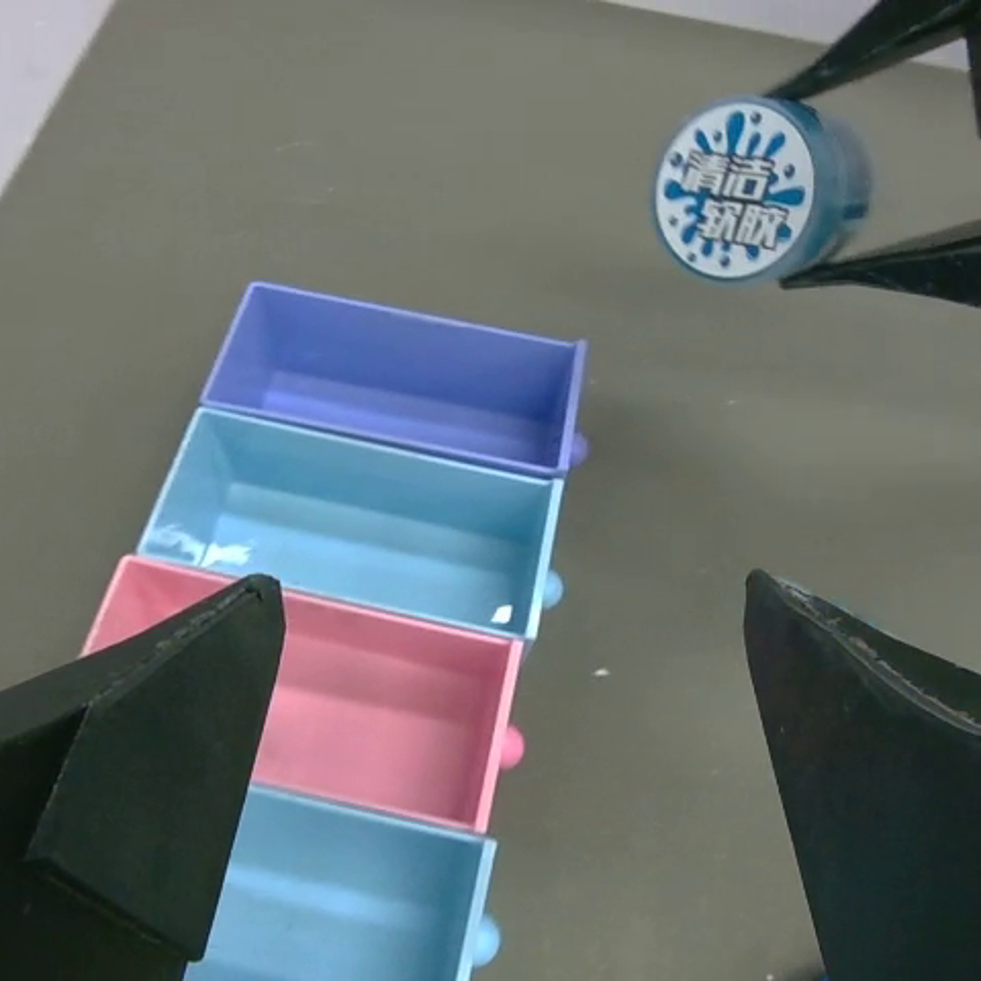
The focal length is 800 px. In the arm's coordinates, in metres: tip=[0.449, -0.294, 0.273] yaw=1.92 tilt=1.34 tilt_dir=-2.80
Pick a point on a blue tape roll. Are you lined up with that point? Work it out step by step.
Blue tape roll: pixel (763, 189)
Spot straight below the gripper: (495, 747)
Offset right in the image ≈ 0.090 m
Offset up in the image ≈ 0.167 m
Image right, in the arm's axes = (cos(yaw), sin(yaw)) = (cos(1.92), sin(1.92)) = (-0.342, 0.940)
Image up, in the arm's axes = (-sin(yaw), cos(yaw)) = (-0.940, -0.342)
Move = offset right * image right + offset up * image up = 0.090 * (-0.342, 0.940) + 0.167 * (-0.940, -0.342) = (-0.188, 0.027) m
Goal = tip + move = (0.449, -0.294) + (-0.188, 0.027) = (0.261, -0.267) m
Distance to move = sqrt((-0.188)^2 + 0.027^2) = 0.190 m
Lined up (within 0.02 m)? 0.190 >= 0.02, so no
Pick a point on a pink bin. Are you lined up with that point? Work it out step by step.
Pink bin: pixel (391, 710)
Spot straight below the gripper: (495, 747)
Offset right in the image ≈ -0.050 m
Offset up in the image ≈ 0.028 m
Image right, in the arm's axes = (cos(yaw), sin(yaw)) = (cos(1.92), sin(1.92)) = (-0.342, 0.940)
Image up, in the arm's axes = (-sin(yaw), cos(yaw)) = (-0.940, -0.342)
Move = offset right * image right + offset up * image up = -0.050 * (-0.342, 0.940) + 0.028 * (-0.940, -0.342) = (-0.009, -0.057) m
Goal = tip + move = (0.449, -0.294) + (-0.009, -0.057) = (0.440, -0.351) m
Distance to move = sqrt((-0.009)^2 + (-0.057)^2) = 0.058 m
Lined up (within 0.02 m)? 0.058 >= 0.02, so no
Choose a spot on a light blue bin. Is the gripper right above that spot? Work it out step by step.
Light blue bin: pixel (407, 532)
Spot straight below the gripper: (495, 747)
Offset right in the image ≈ -0.046 m
Offset up in the image ≈ 0.119 m
Image right, in the arm's axes = (cos(yaw), sin(yaw)) = (cos(1.92), sin(1.92)) = (-0.342, 0.940)
Image up, in the arm's axes = (-sin(yaw), cos(yaw)) = (-0.940, -0.342)
Move = offset right * image right + offset up * image up = -0.046 * (-0.342, 0.940) + 0.119 * (-0.940, -0.342) = (-0.096, -0.084) m
Goal = tip + move = (0.449, -0.294) + (-0.096, -0.084) = (0.353, -0.378) m
Distance to move = sqrt((-0.096)^2 + (-0.084)^2) = 0.128 m
Lined up (within 0.02 m)? 0.128 >= 0.02, so no
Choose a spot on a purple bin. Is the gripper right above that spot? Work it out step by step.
Purple bin: pixel (454, 389)
Spot straight below the gripper: (495, 747)
Offset right in the image ≈ -0.023 m
Offset up in the image ≈ 0.196 m
Image right, in the arm's axes = (cos(yaw), sin(yaw)) = (cos(1.92), sin(1.92)) = (-0.342, 0.940)
Image up, in the arm's axes = (-sin(yaw), cos(yaw)) = (-0.940, -0.342)
Move = offset right * image right + offset up * image up = -0.023 * (-0.342, 0.940) + 0.196 * (-0.940, -0.342) = (-0.176, -0.089) m
Goal = tip + move = (0.449, -0.294) + (-0.176, -0.089) = (0.273, -0.383) m
Distance to move = sqrt((-0.176)^2 + (-0.089)^2) = 0.197 m
Lined up (within 0.02 m)? 0.197 >= 0.02, so no
